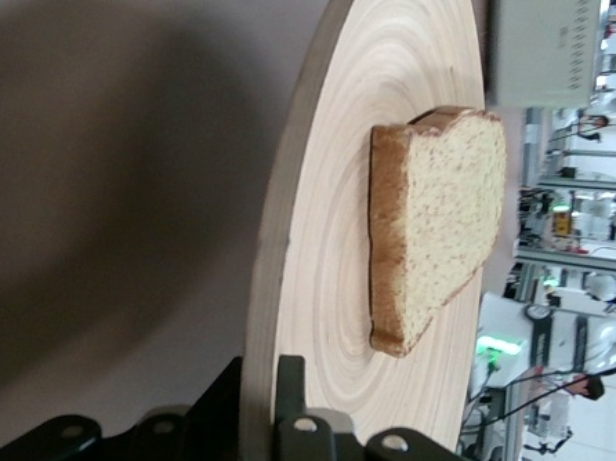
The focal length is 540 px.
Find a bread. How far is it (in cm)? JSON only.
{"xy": [435, 167], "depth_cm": 24.5}
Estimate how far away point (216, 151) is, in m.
0.280
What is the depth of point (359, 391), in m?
0.242
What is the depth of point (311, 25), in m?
0.358
